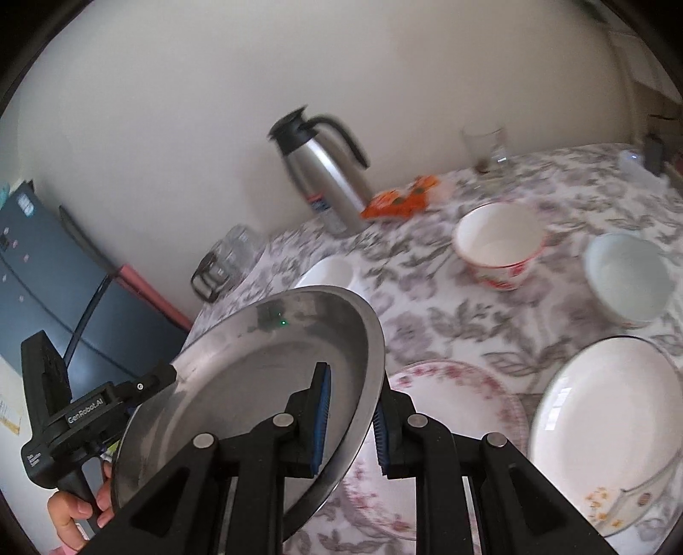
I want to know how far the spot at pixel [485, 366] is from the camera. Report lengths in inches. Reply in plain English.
About 9.4 in from the camera.
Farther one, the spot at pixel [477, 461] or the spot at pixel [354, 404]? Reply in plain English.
It's the spot at pixel [354, 404].
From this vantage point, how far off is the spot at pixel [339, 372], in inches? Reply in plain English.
It's 5.9 in away.
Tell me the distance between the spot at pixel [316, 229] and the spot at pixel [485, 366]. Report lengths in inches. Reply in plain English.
Estimated: 20.4 in.
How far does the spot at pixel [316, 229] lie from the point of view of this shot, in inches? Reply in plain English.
It's roughly 25.2 in from the lens.
